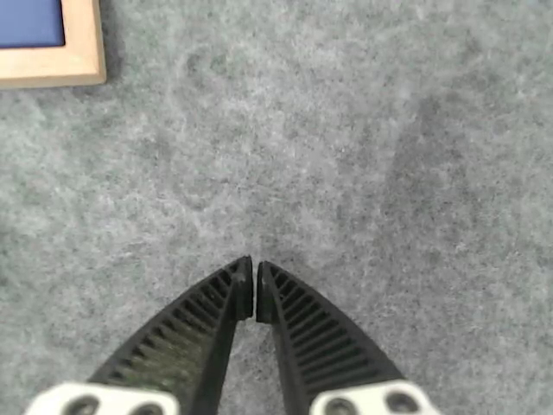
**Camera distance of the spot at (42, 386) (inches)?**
4.9 in, roughly.

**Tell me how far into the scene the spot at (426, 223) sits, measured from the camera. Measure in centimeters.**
The spot at (426, 223) sits about 14.9 cm away.

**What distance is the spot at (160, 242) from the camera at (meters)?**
Its depth is about 0.134 m.

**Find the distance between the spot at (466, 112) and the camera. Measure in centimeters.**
15.5 cm from the camera.

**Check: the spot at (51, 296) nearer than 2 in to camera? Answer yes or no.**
No.

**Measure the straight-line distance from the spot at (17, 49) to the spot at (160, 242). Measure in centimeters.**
My estimate is 7.5 cm.

